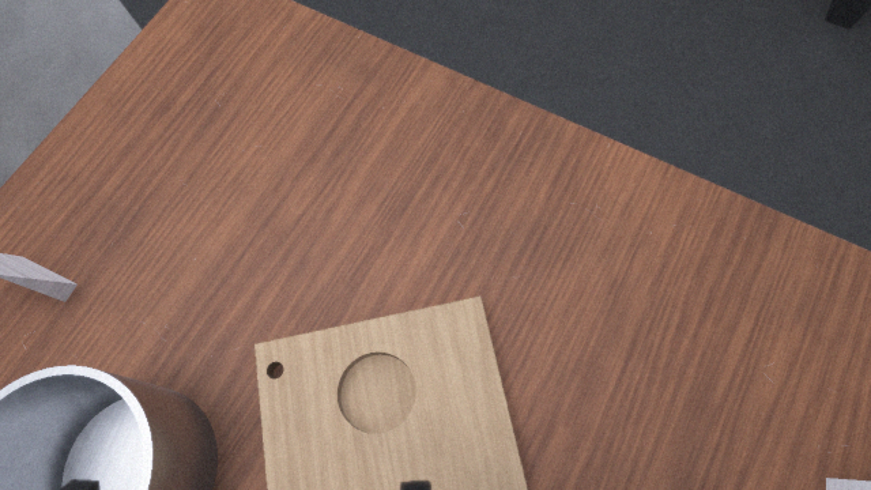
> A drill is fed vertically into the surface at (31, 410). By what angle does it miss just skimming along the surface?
approx. 1°
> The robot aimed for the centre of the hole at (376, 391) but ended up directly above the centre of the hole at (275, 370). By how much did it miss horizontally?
approx. 56 millimeters
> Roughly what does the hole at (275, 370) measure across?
approx. 9 millimeters
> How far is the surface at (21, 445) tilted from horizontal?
approx. 88°
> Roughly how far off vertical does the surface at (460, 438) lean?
approx. 90°
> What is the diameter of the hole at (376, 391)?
approx. 41 millimeters
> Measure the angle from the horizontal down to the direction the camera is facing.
approx. 69°
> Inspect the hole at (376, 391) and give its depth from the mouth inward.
approx. 9 millimeters
